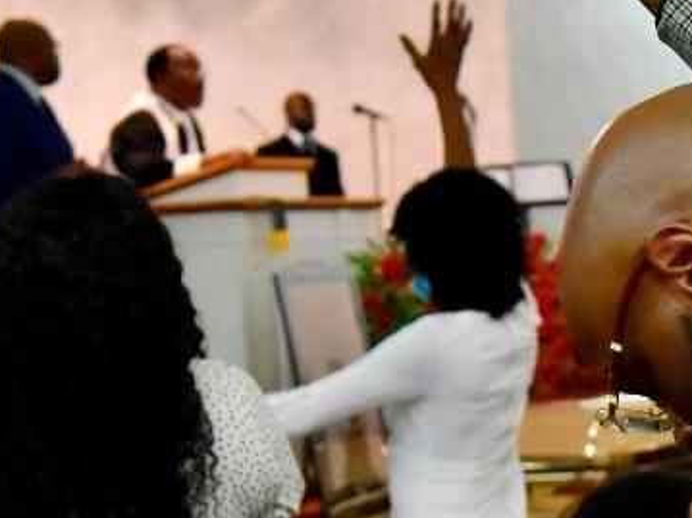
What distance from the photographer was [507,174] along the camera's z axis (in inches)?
370

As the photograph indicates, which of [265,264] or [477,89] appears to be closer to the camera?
[265,264]

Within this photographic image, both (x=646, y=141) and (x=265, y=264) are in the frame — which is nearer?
(x=646, y=141)

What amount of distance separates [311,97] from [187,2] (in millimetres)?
987

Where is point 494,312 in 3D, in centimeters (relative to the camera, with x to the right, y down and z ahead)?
(28, 10, 385)

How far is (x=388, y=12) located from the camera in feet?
36.0

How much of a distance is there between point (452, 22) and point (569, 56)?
19.6 feet

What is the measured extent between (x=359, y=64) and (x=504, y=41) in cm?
83

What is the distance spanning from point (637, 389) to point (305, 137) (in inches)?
360

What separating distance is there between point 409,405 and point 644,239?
281cm

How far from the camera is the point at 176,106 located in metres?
9.02

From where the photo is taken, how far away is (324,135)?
1118 cm

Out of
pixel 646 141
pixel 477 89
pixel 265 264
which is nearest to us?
pixel 646 141

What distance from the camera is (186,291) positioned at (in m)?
2.45

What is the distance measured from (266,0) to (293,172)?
17.1ft

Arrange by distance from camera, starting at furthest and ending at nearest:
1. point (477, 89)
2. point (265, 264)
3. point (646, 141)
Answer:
point (477, 89)
point (265, 264)
point (646, 141)

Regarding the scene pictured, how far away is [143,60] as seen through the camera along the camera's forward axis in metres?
11.7

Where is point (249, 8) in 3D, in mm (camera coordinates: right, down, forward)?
(-531, -1382, 11348)

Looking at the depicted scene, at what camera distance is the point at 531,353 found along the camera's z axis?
12.8ft

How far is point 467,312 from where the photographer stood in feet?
12.5

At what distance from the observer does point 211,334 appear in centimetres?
537

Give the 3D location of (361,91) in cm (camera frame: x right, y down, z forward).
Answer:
(8, -90, 1103)
